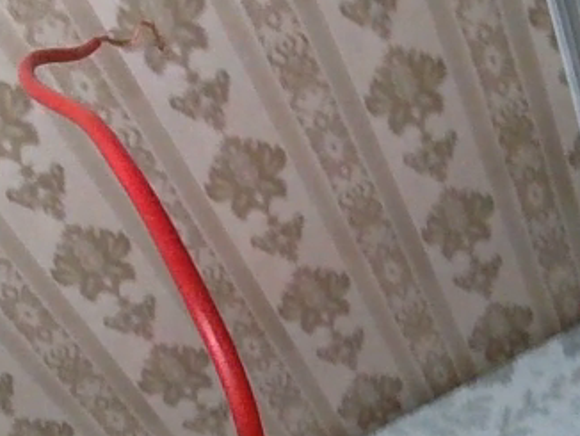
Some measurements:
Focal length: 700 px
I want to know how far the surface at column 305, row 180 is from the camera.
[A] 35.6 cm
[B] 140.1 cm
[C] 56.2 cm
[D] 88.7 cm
C
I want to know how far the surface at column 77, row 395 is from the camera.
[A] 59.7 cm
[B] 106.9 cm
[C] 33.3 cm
A
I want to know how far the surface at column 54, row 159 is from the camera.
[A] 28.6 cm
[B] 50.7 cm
B
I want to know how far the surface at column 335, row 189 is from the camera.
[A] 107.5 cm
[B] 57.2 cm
B
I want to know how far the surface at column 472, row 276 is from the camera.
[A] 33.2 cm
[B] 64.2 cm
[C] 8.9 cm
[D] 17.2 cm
B
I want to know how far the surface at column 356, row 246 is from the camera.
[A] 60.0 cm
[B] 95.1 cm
A
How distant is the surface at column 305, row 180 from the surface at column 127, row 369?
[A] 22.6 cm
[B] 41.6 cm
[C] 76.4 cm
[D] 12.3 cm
A
